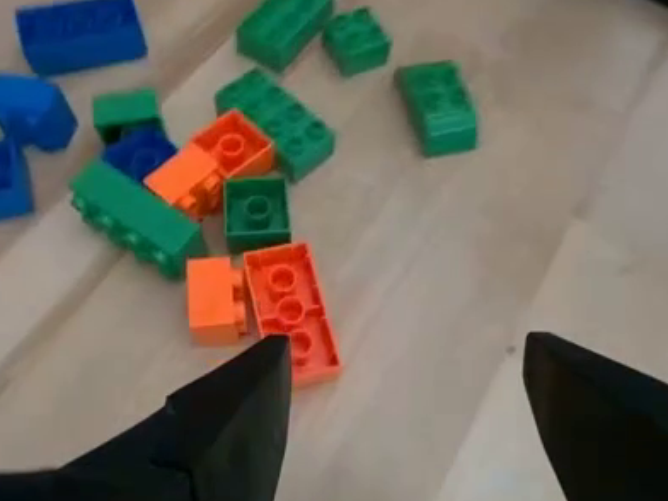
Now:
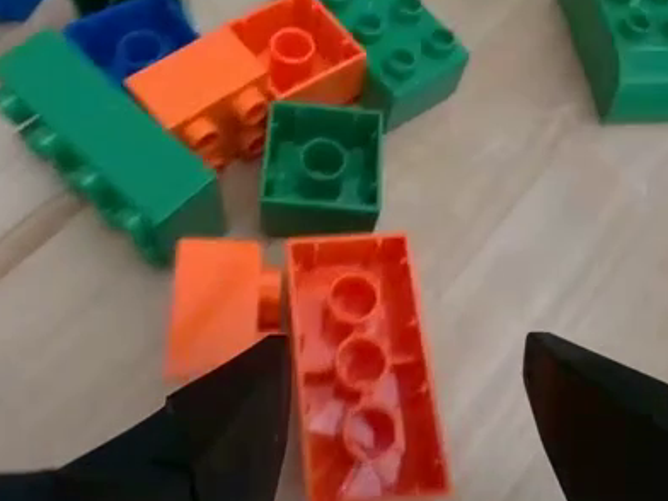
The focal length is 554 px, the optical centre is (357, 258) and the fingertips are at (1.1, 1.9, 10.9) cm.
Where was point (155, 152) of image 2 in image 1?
[166, 217]
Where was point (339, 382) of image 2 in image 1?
[278, 320]
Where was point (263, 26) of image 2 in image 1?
[212, 136]
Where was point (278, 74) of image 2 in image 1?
[225, 163]
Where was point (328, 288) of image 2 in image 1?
[268, 276]
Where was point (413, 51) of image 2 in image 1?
[301, 137]
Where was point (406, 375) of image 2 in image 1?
[316, 315]
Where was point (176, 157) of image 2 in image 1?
[177, 218]
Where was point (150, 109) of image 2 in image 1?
[159, 194]
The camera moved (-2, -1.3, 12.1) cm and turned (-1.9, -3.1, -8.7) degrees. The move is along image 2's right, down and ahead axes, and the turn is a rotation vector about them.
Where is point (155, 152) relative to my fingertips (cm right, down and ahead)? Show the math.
In image 1: (166, 217)
Lens distortion: small
Corrected for the turn = (166, 217) rotated by (1.9, 3.1, 8.7) degrees = (208, 174)
Disparity in x = 208 − 155 = 53 px
Pixels from centre = 208 − 357 = -149 px
Depth = (focal length × move right − pixels from centre × move ahead) ÷ disparity = (554 × (-2) − (-149) × 12.1) ÷ 53 = (-1108 − (-1802.9)) ÷ 53 = 694.9 ÷ 53 = 13.1 cm
Right of the camera = (x − centre x) × depth ÷ focal length = (155 − 357) × 13.1 ÷ 554 = -4.8 cm
Down from the camera = (y − centre y) × depth ÷ focal length = (152 − 258) × 13.1 ÷ 554 = -2.5 cm
Offset = (right, down, depth) − fingertips = (-4.8, -2.5, 13.1) − (1.1, 1.9, 10.9) = (-5.9, -4.4, 2.2) cm
Would the fingertips close on that exact spot? no
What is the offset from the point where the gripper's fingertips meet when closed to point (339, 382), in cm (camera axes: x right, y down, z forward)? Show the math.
In image 1: (278, 320)
Lens distortion: small
Corrected for the turn = (278, 320) rotated by (1.9, 3.1, 8.7) degrees = (301, 291)
Disparity in y = 291 − 382 = -91 px
Pixels from centre = 291 − 258 = 33 px
Depth = (focal length × move down − pixels from centre × move ahead) ÷ disparity = (554 × (-1.3) − 33 × 12.1) ÷ (-91) = (-720.2 − 399.3) ÷ (-91) = -1119.5 ÷ (-91) = 12.3 cm
Right of the camera = (x − centre x) × depth ÷ focal length = (339 − 357) × 12.3 ÷ 554 = -0.4 cm
Down from the camera = (y − centre y) × depth ÷ focal length = (382 − 258) × 12.3 ÷ 554 = 2.8 cm
Offset = (right, down, depth) − fingertips = (-0.4, 2.8, 12.3) − (1.1, 1.9, 10.9) = (-1.5, 0.9, 1.4) cm
Would the fingertips close on that exact spot? maybe
